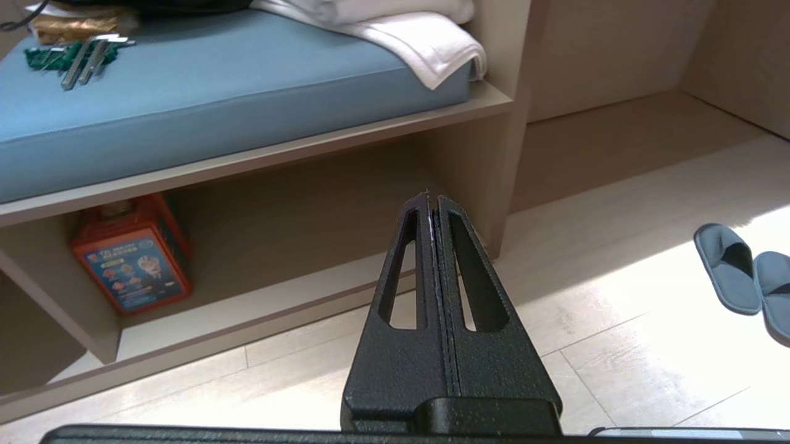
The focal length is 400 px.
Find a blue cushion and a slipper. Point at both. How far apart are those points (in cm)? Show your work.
Blue cushion: pixel (242, 81), depth ≈ 55.6 cm
Slipper: pixel (725, 251), depth ≈ 93.1 cm
Difference across the image ≈ 102.0 cm
Depth difference = 93.1 − 55.6 = 37.5 cm
Straight-line distance = √(difference across the image² + depth difference²) = √(102.0² + 37.5²) = 108.7 cm
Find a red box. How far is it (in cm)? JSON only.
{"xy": [127, 248], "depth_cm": 71.2}
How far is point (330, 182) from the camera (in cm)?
110.1
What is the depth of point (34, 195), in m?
0.52
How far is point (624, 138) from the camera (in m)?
1.37
